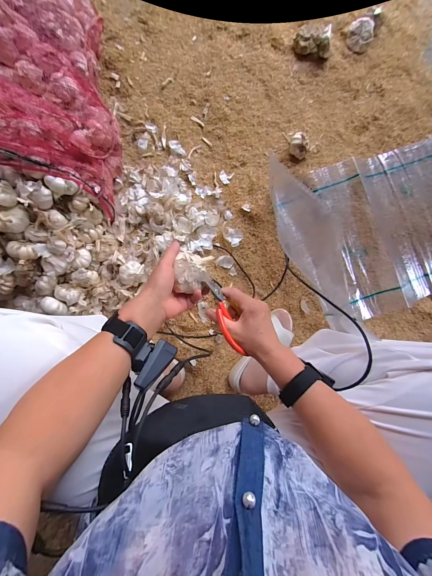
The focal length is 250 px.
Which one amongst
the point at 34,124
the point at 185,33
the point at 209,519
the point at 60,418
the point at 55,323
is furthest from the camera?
the point at 185,33

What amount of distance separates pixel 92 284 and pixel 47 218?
17.6cm

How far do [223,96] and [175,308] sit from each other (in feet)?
2.224

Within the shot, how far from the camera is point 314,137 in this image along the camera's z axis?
2.454ft

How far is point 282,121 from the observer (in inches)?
29.77

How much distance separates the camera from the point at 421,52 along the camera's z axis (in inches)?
31.17

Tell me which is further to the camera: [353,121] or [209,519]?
[353,121]

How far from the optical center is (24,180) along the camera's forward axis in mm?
544

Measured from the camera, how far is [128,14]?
0.726 meters

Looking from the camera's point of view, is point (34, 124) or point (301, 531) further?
point (34, 124)

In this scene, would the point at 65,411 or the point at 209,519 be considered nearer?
the point at 209,519

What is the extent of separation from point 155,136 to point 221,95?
22.9 cm

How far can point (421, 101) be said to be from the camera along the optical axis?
2.550 ft

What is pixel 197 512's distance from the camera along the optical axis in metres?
0.179

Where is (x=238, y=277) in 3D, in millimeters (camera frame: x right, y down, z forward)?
(65, -29, 727)

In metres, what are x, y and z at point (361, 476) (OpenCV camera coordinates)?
(0.172, 0.223, 0.300)

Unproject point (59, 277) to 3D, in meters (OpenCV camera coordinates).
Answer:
(-0.386, -0.026, 0.624)

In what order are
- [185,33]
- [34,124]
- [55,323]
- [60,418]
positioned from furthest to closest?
[185,33]
[34,124]
[55,323]
[60,418]

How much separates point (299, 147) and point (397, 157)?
317mm

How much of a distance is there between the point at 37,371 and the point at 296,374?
0.345 meters

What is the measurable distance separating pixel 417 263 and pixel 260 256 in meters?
0.480

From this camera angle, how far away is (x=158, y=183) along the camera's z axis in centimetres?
69.2

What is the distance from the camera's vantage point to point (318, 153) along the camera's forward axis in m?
0.750
